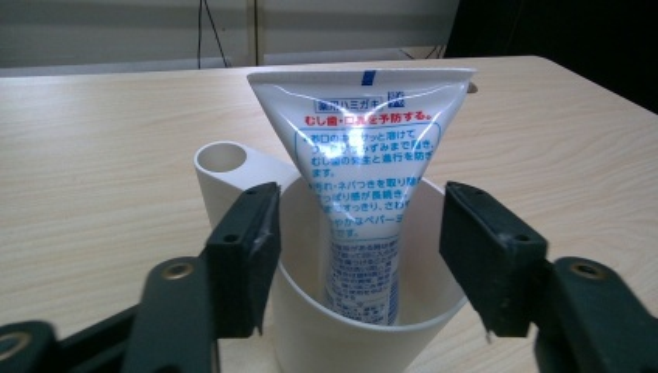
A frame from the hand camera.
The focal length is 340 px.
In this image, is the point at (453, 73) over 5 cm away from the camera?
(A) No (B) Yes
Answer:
(B)
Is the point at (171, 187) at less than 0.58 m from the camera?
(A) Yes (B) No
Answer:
(A)
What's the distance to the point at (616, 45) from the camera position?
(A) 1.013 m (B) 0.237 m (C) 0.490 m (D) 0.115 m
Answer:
(A)
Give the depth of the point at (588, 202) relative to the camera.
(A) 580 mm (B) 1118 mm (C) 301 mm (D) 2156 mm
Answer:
(C)
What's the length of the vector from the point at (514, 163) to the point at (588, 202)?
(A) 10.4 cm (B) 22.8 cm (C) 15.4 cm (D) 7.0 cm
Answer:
(D)
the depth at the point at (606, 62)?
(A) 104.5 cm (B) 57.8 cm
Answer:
(A)
